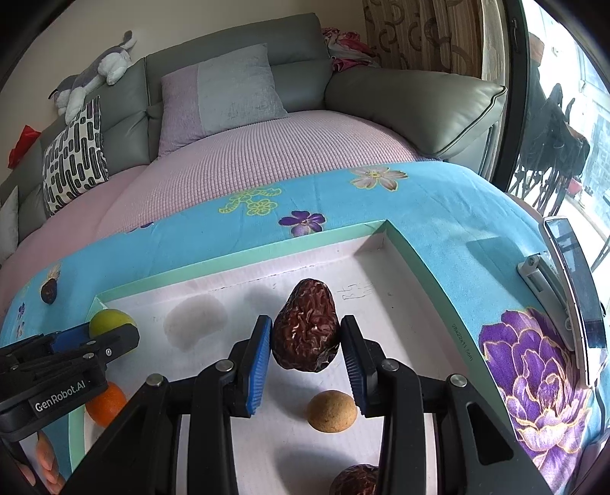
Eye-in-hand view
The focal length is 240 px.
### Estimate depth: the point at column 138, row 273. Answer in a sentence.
The point at column 138, row 273 sits about 225mm away.

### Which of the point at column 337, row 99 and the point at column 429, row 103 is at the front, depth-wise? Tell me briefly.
Going with the point at column 429, row 103.

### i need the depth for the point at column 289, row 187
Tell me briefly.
Maybe 299mm.

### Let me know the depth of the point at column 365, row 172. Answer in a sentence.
I'd estimate 310mm.

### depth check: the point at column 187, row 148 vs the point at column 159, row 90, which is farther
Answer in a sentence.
The point at column 159, row 90 is the farther one.

